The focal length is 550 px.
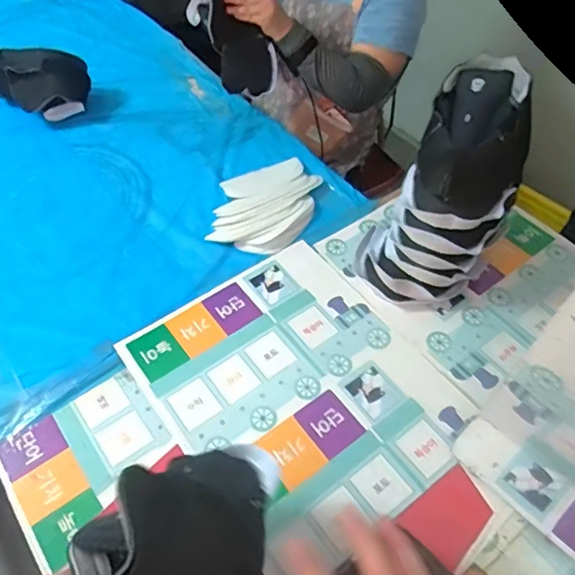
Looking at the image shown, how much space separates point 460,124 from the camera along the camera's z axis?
2.676 feet

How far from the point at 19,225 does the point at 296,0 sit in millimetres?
836

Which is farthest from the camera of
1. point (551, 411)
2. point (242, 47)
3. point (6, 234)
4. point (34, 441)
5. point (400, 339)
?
point (242, 47)

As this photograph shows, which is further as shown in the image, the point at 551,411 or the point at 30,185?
the point at 30,185

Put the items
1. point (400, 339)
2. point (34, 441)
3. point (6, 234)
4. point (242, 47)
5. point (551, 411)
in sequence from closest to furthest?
point (551, 411)
point (34, 441)
point (400, 339)
point (6, 234)
point (242, 47)

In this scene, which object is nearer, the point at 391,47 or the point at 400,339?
the point at 400,339

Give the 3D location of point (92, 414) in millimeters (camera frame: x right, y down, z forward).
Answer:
(-297, 193, 828)

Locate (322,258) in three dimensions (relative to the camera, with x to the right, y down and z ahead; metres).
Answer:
(0.066, -0.054, 1.009)

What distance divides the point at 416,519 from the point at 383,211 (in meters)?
0.574

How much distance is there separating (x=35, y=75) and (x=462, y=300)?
1.028 metres

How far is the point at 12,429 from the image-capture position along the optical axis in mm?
808

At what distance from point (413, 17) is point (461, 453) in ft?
3.118

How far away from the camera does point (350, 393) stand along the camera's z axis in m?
0.841

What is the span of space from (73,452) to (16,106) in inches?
34.89

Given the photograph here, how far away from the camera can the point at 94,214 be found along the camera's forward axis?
3.561ft

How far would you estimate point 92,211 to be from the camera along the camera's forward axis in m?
1.088

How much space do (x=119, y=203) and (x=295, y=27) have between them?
53.0cm

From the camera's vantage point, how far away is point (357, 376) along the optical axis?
858mm

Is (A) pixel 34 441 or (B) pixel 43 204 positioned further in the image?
(B) pixel 43 204

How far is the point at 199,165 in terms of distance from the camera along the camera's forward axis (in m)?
1.182

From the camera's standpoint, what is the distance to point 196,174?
1.157 meters

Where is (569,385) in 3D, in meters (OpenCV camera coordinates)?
(0.316, 0.110, 0.612)

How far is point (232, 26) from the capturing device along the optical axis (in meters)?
1.124
